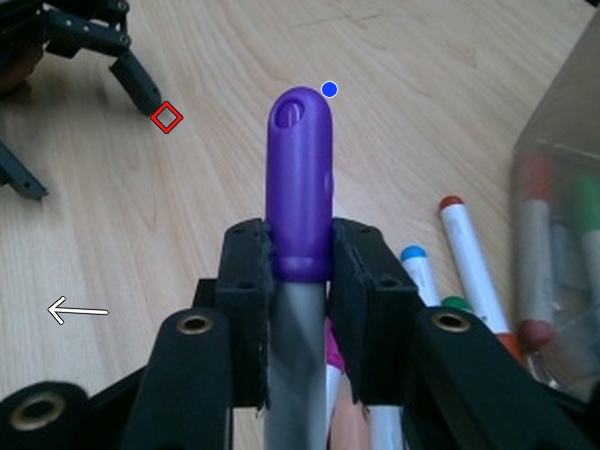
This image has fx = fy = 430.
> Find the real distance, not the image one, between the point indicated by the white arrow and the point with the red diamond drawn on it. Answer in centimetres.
15.1
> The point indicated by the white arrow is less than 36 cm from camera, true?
yes
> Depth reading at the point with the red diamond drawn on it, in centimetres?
29.4
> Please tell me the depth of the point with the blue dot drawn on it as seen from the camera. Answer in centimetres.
33.2
